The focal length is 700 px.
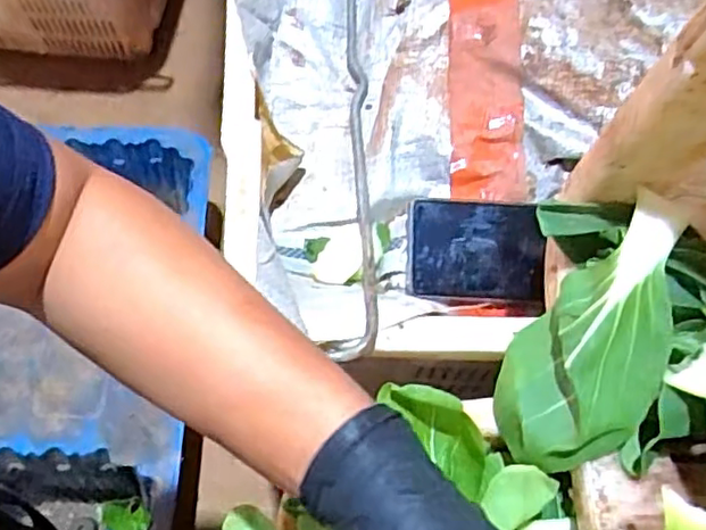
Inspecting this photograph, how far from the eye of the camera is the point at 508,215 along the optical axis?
53.4 centimetres

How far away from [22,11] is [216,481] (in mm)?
780

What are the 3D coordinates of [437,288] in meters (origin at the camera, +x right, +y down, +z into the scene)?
(0.062, 0.017, 0.522)

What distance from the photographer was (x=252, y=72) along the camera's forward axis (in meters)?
0.559

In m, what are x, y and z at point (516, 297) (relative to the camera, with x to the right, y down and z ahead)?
(0.123, 0.024, 0.526)

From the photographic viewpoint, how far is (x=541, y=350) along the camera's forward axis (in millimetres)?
434

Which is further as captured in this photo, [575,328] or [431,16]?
[431,16]

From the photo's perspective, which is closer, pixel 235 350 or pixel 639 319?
pixel 235 350

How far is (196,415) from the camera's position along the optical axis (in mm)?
294

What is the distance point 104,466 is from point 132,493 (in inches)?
2.70

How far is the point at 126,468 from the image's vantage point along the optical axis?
2.636ft

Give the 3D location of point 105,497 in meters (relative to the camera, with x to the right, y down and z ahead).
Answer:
(-0.302, 0.284, 0.864)

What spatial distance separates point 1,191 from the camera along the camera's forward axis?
25.9 cm

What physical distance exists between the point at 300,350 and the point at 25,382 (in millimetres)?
684

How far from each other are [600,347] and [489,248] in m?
0.146

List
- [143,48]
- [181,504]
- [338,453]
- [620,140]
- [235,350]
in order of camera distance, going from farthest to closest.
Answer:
1. [143,48]
2. [181,504]
3. [620,140]
4. [235,350]
5. [338,453]

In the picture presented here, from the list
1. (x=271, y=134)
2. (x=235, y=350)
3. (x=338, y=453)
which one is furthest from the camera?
(x=271, y=134)

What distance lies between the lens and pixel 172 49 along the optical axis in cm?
121.7

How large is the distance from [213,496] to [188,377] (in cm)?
67.8

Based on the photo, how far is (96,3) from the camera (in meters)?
1.092

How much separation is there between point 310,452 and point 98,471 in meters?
0.646

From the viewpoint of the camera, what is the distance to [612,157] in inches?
15.56
